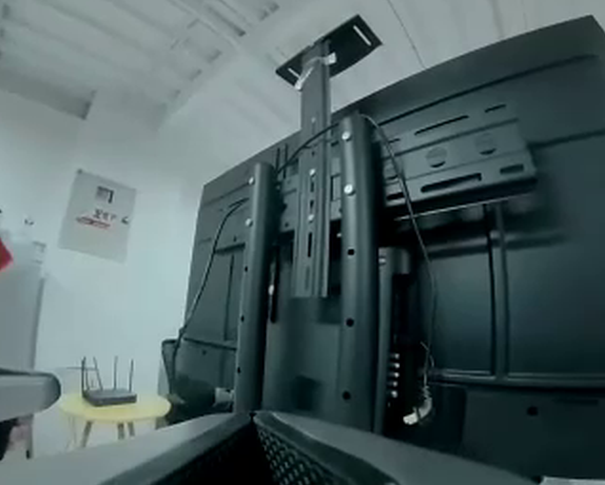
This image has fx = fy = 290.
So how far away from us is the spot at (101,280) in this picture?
168.7 centimeters.

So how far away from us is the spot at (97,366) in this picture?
151.4 centimeters.

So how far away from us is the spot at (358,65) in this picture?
190.0 centimeters.

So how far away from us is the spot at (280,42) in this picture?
155.0 centimeters.

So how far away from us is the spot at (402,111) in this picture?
55.4 centimeters.

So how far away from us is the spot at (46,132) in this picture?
159.4 centimeters.

